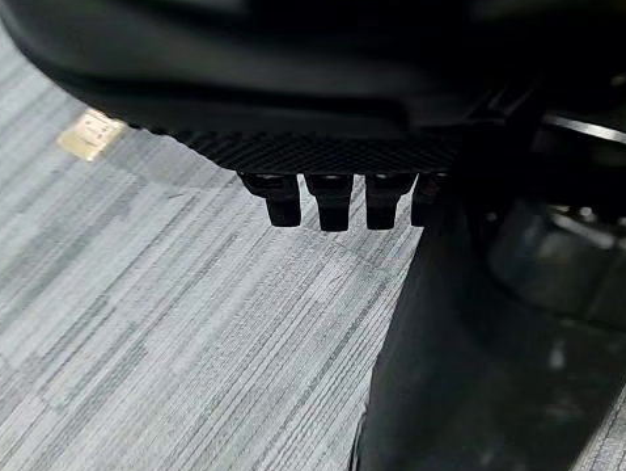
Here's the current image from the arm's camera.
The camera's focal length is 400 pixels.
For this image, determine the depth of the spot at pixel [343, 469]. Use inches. 20.9 in
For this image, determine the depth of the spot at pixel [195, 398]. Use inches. 24.5 in
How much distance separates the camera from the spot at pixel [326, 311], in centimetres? 64.7 cm
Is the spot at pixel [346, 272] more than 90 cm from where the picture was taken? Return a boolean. false
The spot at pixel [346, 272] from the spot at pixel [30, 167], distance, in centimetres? 74.4 cm
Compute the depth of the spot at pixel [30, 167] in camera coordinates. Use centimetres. 94.8 cm
